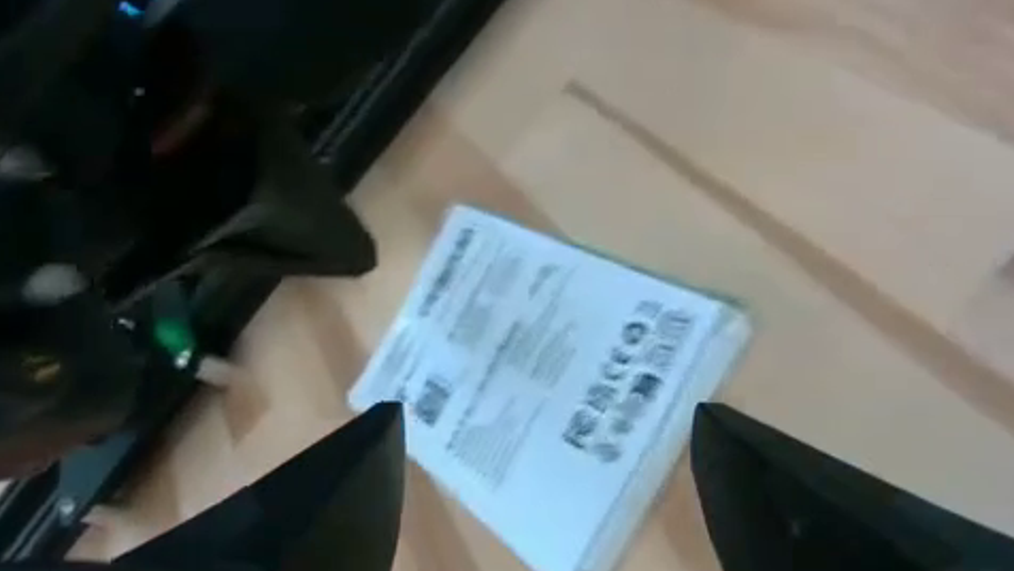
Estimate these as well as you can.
The packet sits 22.6 cm from the camera.
The estimated width of the packet is 9.6 cm.
